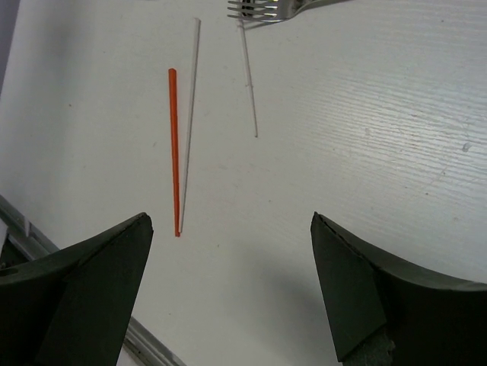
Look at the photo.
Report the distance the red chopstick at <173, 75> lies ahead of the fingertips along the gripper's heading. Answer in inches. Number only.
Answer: 9.0
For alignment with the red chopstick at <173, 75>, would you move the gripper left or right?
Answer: left
